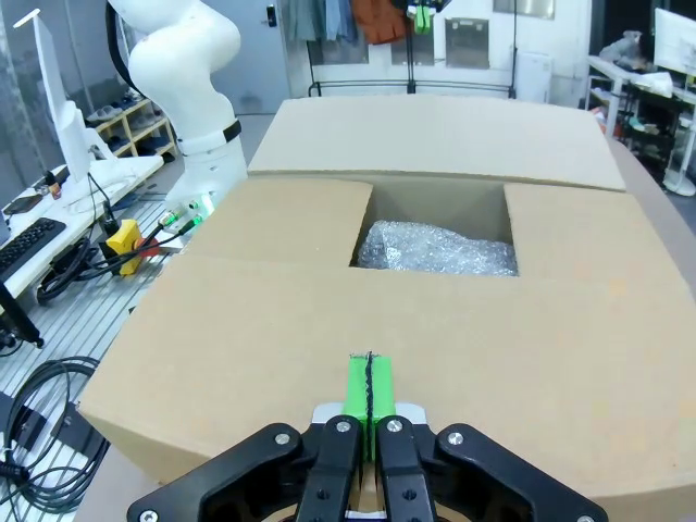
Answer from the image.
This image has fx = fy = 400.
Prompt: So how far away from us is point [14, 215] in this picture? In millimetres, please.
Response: Around 926mm.

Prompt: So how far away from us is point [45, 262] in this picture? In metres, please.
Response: Around 0.681m.

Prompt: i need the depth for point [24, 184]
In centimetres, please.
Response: Around 227.3cm.

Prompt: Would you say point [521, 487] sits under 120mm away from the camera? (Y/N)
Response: Y.

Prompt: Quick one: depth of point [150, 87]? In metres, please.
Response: Around 0.515m.

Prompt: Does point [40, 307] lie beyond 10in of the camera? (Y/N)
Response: Y.

